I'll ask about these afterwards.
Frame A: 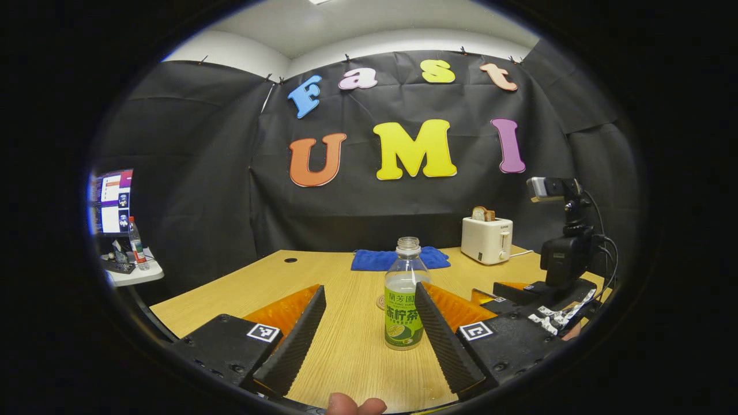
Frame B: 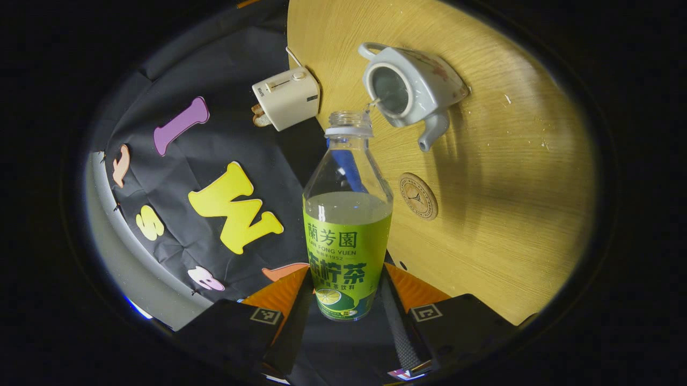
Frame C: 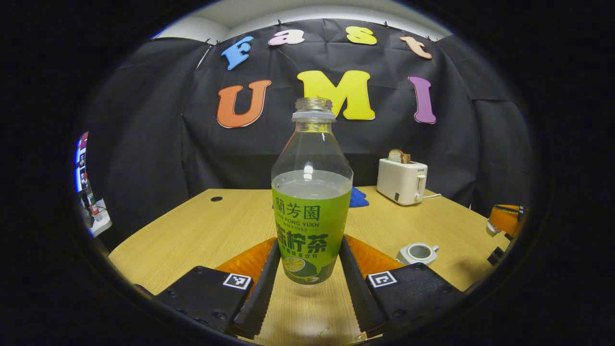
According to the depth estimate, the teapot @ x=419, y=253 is 16.9 centimetres from the camera.
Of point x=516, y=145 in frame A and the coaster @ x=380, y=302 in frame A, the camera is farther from point x=516, y=145 in frame A.
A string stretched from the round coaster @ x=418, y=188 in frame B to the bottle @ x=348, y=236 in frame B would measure 22.5 centimetres.
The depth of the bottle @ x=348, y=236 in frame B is 9.1 centimetres.
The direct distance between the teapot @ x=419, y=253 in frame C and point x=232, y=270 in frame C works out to 25.7 centimetres.
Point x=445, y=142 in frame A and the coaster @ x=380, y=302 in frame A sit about 73.4 centimetres from each other.
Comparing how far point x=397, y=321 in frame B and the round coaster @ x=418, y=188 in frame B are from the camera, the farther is the round coaster @ x=418, y=188 in frame B.
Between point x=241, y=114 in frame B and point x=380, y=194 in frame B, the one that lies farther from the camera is point x=241, y=114 in frame B.
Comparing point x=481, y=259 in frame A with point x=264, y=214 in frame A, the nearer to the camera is point x=481, y=259 in frame A.
